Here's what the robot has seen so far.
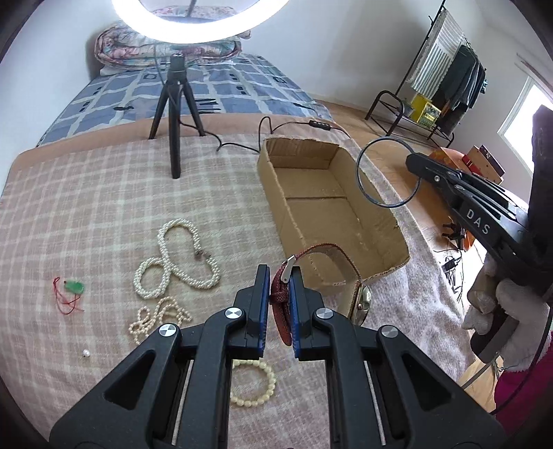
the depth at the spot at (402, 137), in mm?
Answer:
1782 millimeters.
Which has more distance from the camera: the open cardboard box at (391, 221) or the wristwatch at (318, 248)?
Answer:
The open cardboard box.
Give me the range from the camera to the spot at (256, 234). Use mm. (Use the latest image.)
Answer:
294 millimeters.
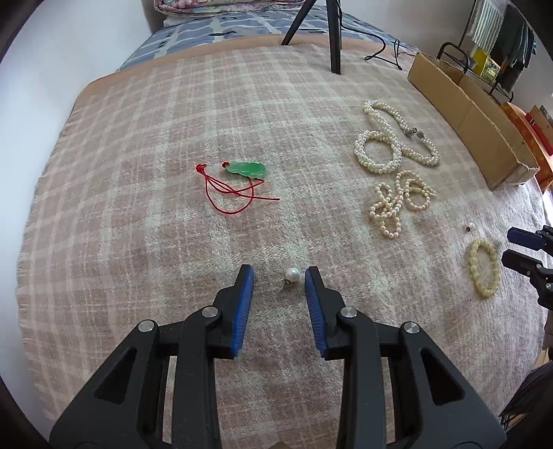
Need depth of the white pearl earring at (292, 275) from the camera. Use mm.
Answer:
125 millimeters.
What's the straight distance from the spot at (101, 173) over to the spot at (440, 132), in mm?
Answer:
405 millimeters.
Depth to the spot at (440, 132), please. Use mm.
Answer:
204 millimeters.
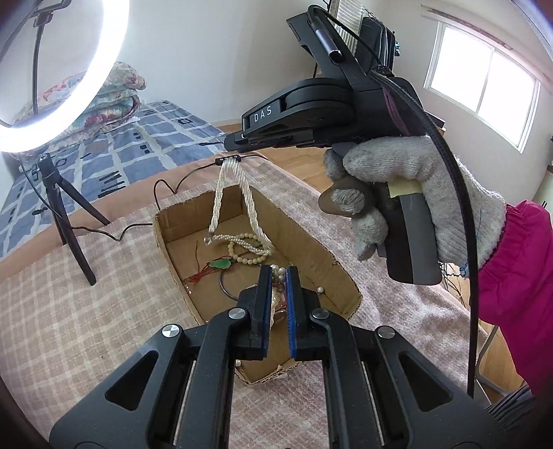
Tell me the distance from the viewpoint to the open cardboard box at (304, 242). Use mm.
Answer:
290 millimeters.
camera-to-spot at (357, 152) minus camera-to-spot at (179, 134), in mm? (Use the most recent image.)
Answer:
-581 millimeters.
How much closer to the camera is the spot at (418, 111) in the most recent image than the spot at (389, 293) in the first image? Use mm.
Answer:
212 millimeters.
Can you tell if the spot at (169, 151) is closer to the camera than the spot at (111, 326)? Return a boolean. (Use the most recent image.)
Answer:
False
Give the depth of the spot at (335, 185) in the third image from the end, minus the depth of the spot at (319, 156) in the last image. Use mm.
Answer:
-1039 millimeters.
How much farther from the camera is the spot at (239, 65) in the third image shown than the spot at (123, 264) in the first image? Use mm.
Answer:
1153 millimeters.
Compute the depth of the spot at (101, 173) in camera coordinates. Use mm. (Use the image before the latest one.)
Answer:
159 millimeters.
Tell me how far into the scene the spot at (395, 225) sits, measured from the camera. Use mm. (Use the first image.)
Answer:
296 millimeters.
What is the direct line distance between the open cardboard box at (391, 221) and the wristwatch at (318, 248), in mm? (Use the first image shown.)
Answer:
238 millimeters.
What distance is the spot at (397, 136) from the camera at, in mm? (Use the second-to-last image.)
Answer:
192 millimeters.
